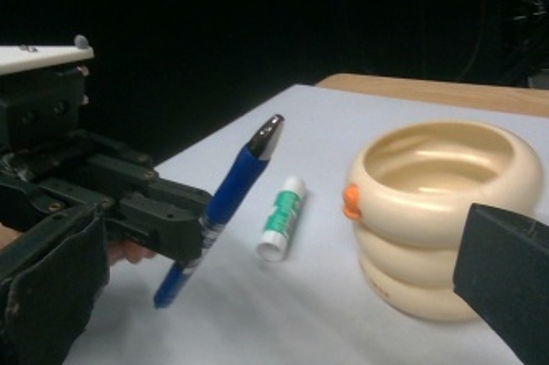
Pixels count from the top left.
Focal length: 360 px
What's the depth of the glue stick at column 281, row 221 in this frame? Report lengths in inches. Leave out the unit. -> 12.6
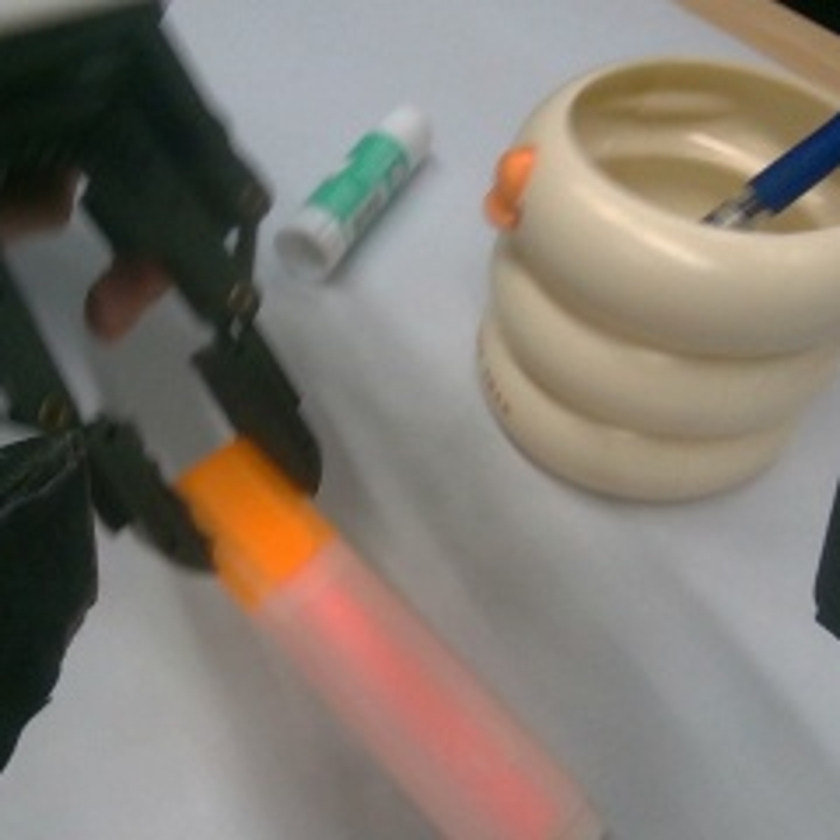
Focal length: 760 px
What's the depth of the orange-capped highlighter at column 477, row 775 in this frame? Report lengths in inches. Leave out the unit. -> 5.8
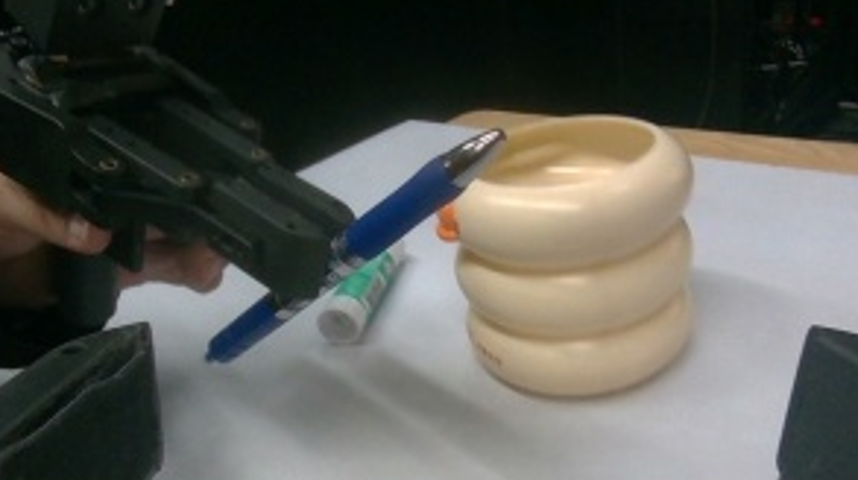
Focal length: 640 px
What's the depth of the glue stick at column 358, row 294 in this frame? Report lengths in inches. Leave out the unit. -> 14.2
